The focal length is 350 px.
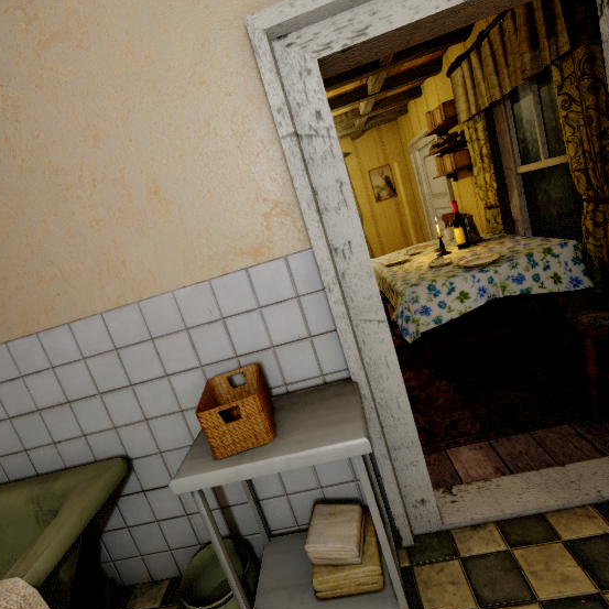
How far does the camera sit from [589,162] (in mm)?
2279

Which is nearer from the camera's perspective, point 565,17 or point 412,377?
point 565,17

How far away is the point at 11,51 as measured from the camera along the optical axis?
51.9 inches

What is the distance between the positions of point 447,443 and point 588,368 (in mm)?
891

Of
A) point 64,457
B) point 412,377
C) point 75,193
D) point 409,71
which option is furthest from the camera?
point 409,71

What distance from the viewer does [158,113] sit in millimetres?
1352

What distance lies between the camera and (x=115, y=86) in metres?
1.33

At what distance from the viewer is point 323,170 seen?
1370mm

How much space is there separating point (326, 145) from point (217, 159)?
0.43 m

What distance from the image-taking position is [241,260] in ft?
4.84

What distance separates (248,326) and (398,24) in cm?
127

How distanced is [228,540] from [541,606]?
4.34 feet

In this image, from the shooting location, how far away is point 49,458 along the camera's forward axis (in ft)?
5.77

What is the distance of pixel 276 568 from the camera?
1.61 metres

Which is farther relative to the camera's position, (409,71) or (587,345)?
(409,71)

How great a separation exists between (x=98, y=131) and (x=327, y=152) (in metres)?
0.93

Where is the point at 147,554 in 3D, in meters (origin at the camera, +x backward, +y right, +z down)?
(-1.87, -0.84, 1.33)

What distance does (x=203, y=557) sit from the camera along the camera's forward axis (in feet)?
5.75

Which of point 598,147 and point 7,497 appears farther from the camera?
point 598,147

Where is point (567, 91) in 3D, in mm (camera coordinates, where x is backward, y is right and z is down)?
(-2252, 1646, -1336)

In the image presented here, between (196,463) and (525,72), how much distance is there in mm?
3119

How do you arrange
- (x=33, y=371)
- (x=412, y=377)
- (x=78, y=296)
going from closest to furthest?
(x=78, y=296)
(x=33, y=371)
(x=412, y=377)

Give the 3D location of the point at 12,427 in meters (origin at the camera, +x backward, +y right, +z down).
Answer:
(-1.73, -1.47, 0.62)
